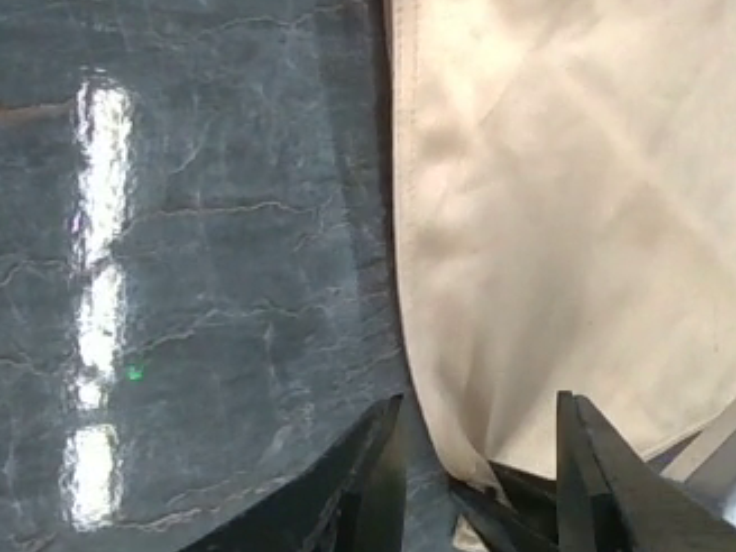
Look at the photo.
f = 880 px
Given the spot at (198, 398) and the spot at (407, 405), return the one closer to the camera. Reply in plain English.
The spot at (198, 398) is closest.
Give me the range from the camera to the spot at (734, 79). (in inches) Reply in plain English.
About 14.0 inches from the camera.
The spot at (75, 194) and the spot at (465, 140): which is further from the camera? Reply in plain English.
The spot at (465, 140), by depth.
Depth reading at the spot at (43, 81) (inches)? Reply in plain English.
8.7 inches, roughly.
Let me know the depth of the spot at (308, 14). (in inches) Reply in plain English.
About 9.9 inches from the camera.
